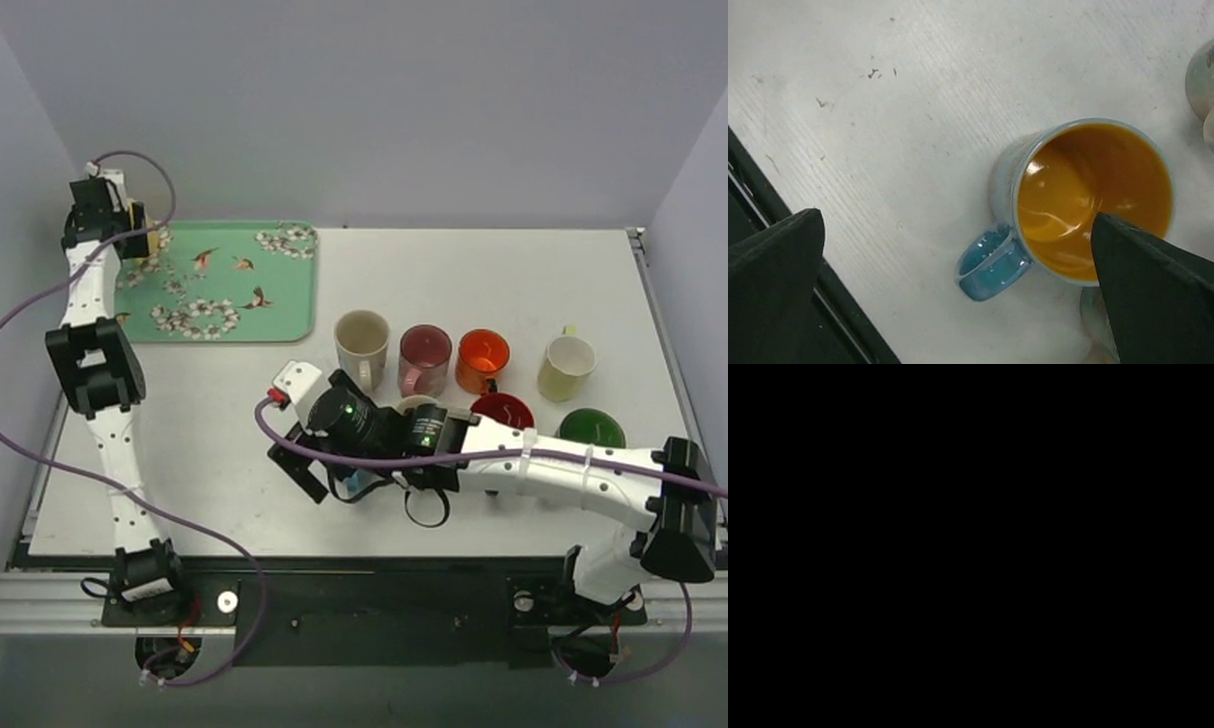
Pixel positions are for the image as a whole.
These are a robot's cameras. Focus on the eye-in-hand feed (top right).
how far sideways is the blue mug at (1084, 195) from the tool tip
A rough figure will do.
Right by 9cm.
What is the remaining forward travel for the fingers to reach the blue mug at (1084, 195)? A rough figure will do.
11cm.
